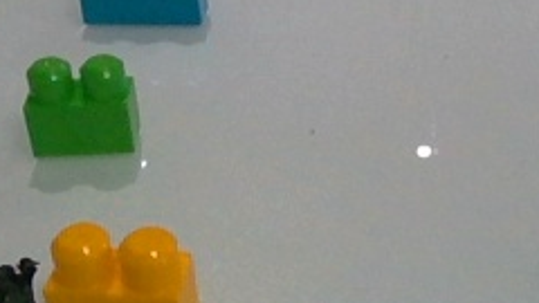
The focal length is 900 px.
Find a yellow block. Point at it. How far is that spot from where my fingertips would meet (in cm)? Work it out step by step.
Where the fingertips would meet: pixel (372, 251), depth ≈ 10.2 cm
Yellow block: pixel (120, 288), depth ≈ 39.8 cm
Ahead = object depth − fingertip depth = 39.8 − 10.2 = 29.6 cm
Right of the fingertips ≈ -8.6 cm
Down from the fingertips ≈ 7.9 cm
Distance = √(ahead² + right² + down²) = √(29.6² + (-8.6)² + 7.9²) = 31.8 cm
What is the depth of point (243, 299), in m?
0.449
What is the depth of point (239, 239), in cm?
49.0
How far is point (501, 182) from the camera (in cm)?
52.6
